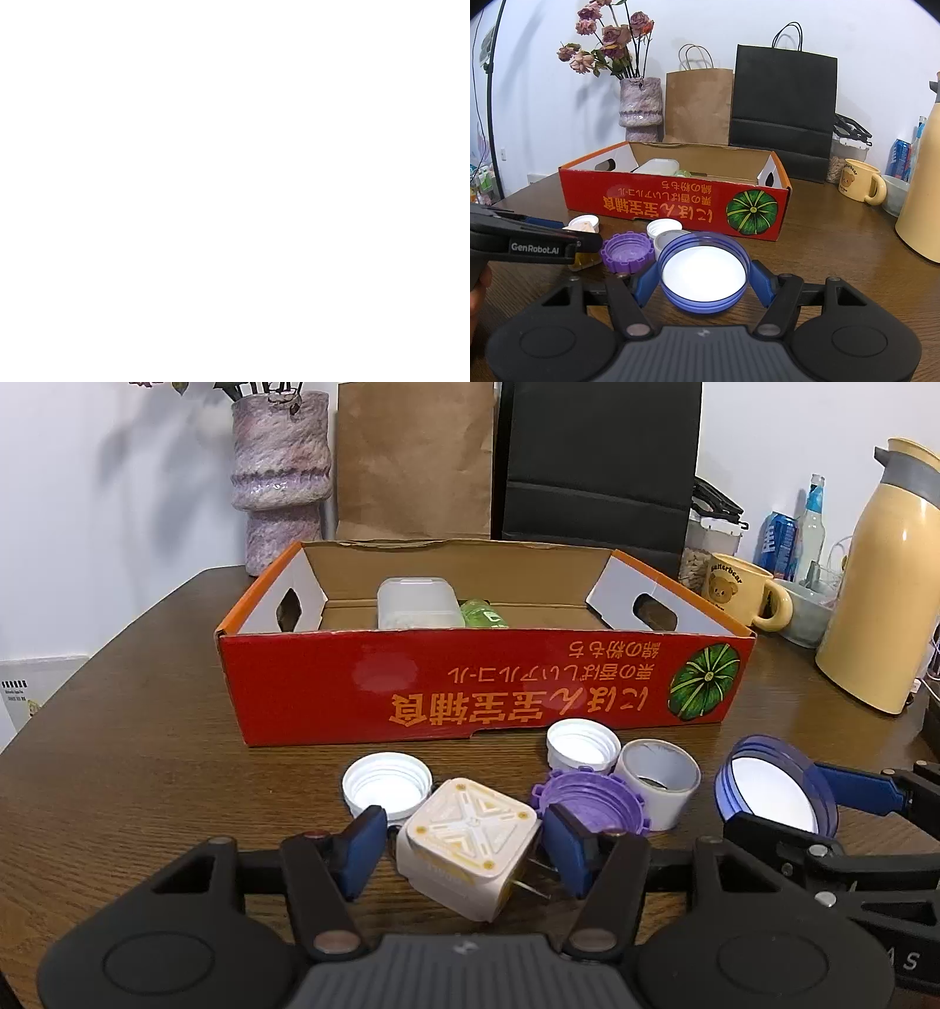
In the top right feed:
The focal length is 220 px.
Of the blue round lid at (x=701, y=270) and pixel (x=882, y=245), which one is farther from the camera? Pixel (x=882, y=245)
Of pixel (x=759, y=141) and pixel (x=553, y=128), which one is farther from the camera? Pixel (x=553, y=128)
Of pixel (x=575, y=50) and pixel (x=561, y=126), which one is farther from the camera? Pixel (x=561, y=126)
